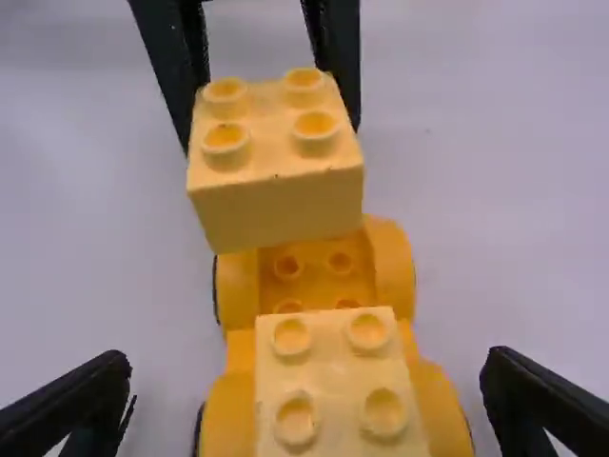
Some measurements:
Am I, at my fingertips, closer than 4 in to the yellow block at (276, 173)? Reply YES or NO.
YES

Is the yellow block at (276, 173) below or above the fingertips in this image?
above

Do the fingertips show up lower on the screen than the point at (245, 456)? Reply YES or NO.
NO

